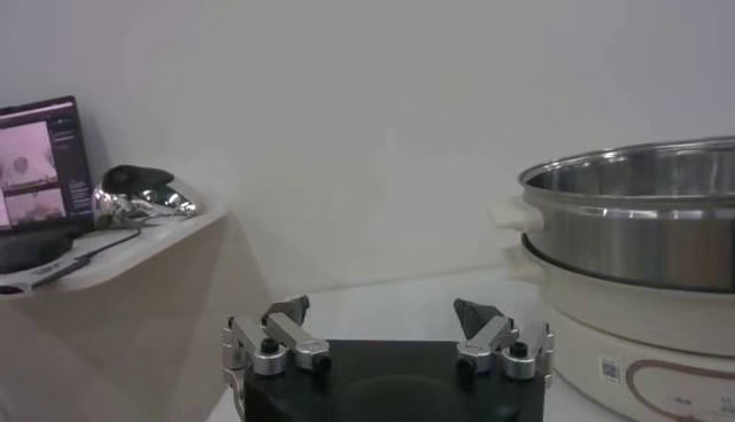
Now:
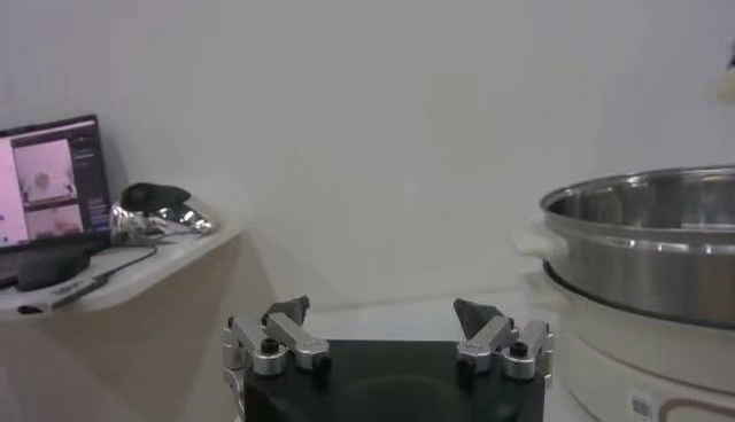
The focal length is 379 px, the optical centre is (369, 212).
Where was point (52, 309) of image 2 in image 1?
[32, 288]
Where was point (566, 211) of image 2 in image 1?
[545, 185]
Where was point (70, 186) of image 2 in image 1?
[50, 169]
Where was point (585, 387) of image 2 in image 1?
[560, 354]
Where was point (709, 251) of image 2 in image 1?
[676, 217]
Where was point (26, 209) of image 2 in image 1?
[6, 193]
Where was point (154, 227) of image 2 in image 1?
[138, 210]
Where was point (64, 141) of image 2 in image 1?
[43, 124]
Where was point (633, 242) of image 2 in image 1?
[605, 210]
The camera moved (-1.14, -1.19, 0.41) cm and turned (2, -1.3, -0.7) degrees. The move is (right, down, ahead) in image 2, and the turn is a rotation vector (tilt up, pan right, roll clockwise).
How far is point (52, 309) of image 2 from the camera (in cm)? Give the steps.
In image 1: (32, 288)
Lens distortion: small
Without the rotation = (32, 288) rotated by (-2, 1.3, 0.7) degrees = (44, 296)
Parallax in y = 296 - 309 = -13 px
Pixels from centre = 296 - 212 = 84 px
Depth = (focal length * move down - pixels from centre * move ahead) / parallax = (379 * (-1.19) - 84 * 0.41) / (-13) = (-451.01 - 34.44) / (-13) = -485.45 / (-13) = 37.3 cm
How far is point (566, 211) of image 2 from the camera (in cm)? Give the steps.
In image 1: (545, 185)
Lens distortion: small
Without the rotation = (545, 185) rotated by (-2, 1.3, 0.7) degrees = (555, 200)
Parallax in x = 555 - 566 = -11 px
Pixels from centre = 555 - 369 = 186 px
Depth = (focal length * move right - pixels from centre * move ahead) / parallax = (379 * (-1.14) - 186 * 0.41) / (-11) = (-432.06 - 76.26) / (-11) = -508.32 / (-11) = 46.2 cm
